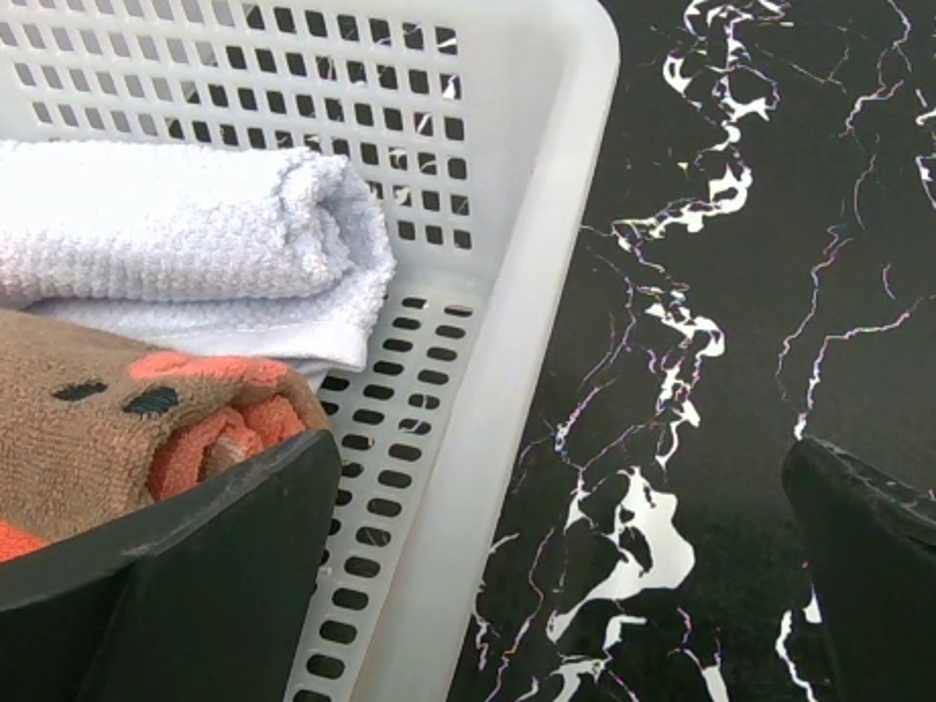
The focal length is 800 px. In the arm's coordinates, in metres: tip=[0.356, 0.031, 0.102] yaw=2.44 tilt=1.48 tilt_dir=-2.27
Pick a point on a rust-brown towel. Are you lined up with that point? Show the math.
Rust-brown towel: pixel (62, 426)
Where the gripper would land if it went straight down: (577, 620)
Gap right in the image ≈ -0.114 m
Gap up in the image ≈ 0.020 m
Image right, in the arm's axes = (cos(yaw), sin(yaw)) = (cos(2.44), sin(2.44)) = (-0.764, 0.645)
Image up, in the arm's axes = (-sin(yaw), cos(yaw)) = (-0.645, -0.764)
Move = gap right × image right + gap up × image up = -0.114 × (-0.764, 0.645) + 0.020 × (-0.645, -0.764) = (0.074, -0.089) m
Goal = tip + move = (0.356, 0.031) + (0.074, -0.089) = (0.430, -0.058) m
Distance to move = √(0.074² + (-0.089)²) = 0.116 m
Lined up (within 0.02 m)? 0.116 ≥ 0.02, so no
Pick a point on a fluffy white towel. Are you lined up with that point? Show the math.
Fluffy white towel: pixel (214, 253)
Where the gripper would land if it went straight down: (577, 620)
Gap right in the image ≈ -0.105 m
Gap up in the image ≈ 0.090 m
Image right, in the arm's axes = (cos(yaw), sin(yaw)) = (cos(2.44), sin(2.44)) = (-0.764, 0.645)
Image up, in the arm's axes = (-sin(yaw), cos(yaw)) = (-0.645, -0.764)
Move = gap right × image right + gap up × image up = -0.105 × (-0.764, 0.645) + 0.090 × (-0.645, -0.764) = (0.022, -0.136) m
Goal = tip + move = (0.356, 0.031) + (0.022, -0.136) = (0.378, -0.105) m
Distance to move = √(0.022² + (-0.136)²) = 0.138 m
Lined up (within 0.02 m)? 0.138 ≥ 0.02, so no
